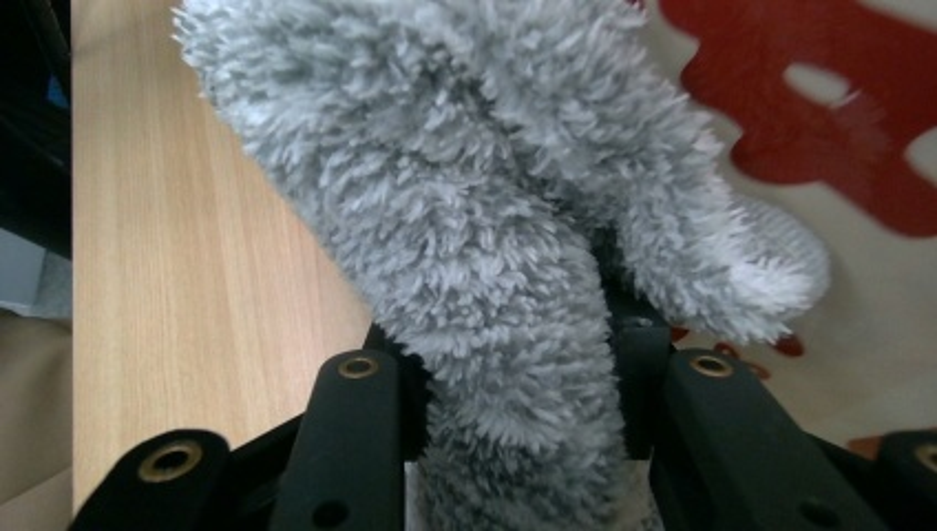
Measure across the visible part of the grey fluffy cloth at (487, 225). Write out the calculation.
Actual size ≈ 5.7 cm
Endpoints: (362, 291), (701, 115)
Size in the image = sqrt((701 - 362)^2 + (291 - 115)^2) = 382 px
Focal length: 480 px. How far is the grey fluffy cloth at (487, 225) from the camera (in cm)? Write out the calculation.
Distance = focal length * actual size / size in the image = 480 * 5.7 / 382 = 7.2 cm
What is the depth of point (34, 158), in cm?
28.5
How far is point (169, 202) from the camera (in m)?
0.211
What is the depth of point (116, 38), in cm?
25.9
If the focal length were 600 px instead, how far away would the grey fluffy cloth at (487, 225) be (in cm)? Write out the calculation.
Distance = focal length * actual size / size in the image = 600 * 5.7 / 382 = 9.0 cm
